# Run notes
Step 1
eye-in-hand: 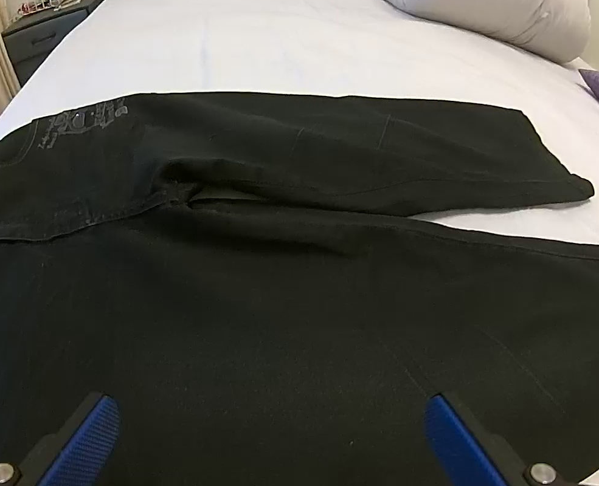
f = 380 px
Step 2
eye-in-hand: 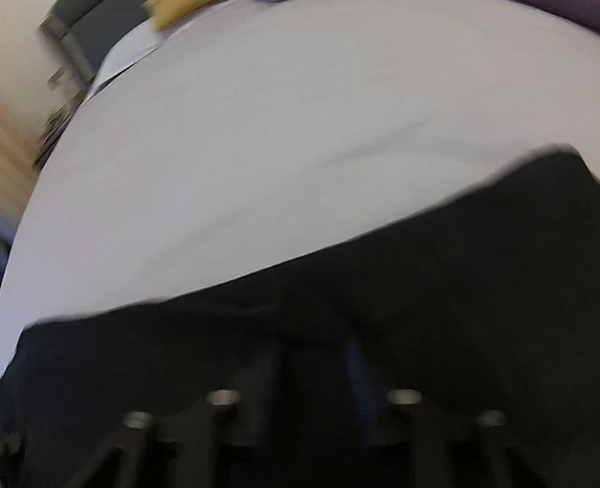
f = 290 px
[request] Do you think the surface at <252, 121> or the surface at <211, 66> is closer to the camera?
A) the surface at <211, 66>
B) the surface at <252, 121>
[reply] B) the surface at <252, 121>
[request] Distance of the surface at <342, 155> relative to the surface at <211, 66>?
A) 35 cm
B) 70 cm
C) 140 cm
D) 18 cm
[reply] A) 35 cm
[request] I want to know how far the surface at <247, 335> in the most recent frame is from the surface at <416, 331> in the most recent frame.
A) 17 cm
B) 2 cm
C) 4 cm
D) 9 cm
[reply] D) 9 cm
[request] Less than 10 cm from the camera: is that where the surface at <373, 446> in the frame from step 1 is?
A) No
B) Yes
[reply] A) No
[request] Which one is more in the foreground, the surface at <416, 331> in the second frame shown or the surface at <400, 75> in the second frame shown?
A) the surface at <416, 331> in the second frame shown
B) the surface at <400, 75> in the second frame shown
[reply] A) the surface at <416, 331> in the second frame shown
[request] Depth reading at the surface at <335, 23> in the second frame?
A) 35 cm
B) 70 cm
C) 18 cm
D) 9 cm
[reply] A) 35 cm
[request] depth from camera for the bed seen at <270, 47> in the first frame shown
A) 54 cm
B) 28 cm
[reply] A) 54 cm
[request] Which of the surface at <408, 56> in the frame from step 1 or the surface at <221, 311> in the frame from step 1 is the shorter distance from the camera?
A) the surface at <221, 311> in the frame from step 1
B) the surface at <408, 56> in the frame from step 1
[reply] A) the surface at <221, 311> in the frame from step 1
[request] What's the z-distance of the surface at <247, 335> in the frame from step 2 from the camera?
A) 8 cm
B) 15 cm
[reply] B) 15 cm
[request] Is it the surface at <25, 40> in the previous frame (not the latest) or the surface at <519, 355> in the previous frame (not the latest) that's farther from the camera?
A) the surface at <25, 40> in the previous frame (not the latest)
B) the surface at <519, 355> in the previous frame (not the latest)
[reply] A) the surface at <25, 40> in the previous frame (not the latest)
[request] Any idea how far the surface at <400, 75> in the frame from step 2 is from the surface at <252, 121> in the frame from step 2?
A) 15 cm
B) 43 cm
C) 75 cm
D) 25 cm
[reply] A) 15 cm
